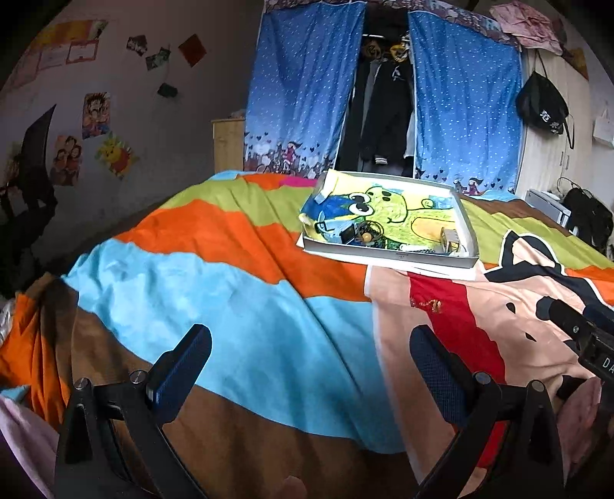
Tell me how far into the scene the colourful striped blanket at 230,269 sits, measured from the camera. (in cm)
Maybe 34.3 cm.
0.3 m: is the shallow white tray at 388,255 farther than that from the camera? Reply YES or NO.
YES
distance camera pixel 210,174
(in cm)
About 244.2 cm.
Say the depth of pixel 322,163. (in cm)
That's 121.2 cm.
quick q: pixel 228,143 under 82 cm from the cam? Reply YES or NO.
NO
